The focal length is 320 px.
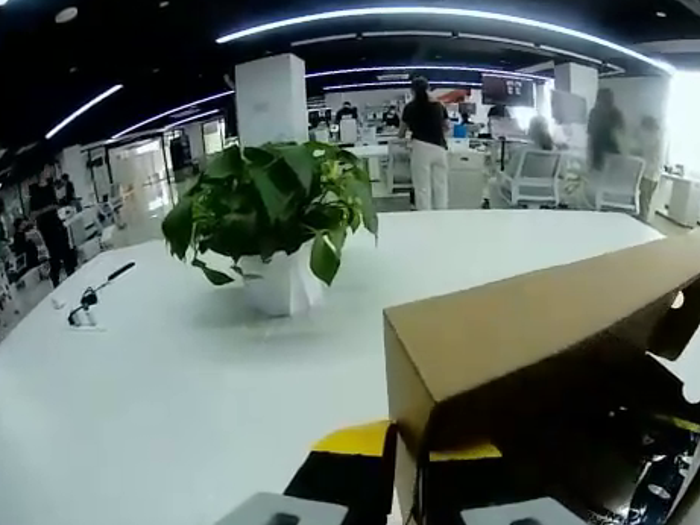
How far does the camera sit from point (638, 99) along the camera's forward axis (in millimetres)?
2872

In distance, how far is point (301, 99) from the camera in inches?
180.93

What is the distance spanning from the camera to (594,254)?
0.616 meters

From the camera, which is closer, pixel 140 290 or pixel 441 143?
pixel 140 290

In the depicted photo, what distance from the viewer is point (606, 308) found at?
3.48 inches

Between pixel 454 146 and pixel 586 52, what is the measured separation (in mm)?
3372

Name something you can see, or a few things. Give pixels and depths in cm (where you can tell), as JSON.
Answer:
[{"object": "large white round table", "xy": [135, 396]}, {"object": "brown cardboard shoe box lid", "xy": [545, 320], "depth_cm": 8.9}, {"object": "potted green plant", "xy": [272, 207], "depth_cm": 38.1}]

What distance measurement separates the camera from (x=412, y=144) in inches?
100.44

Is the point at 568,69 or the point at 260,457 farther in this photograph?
the point at 568,69

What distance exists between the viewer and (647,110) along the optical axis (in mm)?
2762

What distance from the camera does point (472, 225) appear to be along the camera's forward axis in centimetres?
84.9

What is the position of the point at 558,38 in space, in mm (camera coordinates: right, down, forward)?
(2782, -3331, 3033)

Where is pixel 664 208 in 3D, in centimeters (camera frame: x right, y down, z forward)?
(395.0, -76.6, 256.5)

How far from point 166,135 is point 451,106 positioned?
510.0 cm

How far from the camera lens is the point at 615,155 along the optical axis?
6.403 ft

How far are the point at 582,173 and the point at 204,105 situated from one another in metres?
5.606

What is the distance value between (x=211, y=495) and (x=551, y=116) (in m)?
3.725

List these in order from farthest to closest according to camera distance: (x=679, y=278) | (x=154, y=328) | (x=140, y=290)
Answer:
(x=140, y=290), (x=154, y=328), (x=679, y=278)
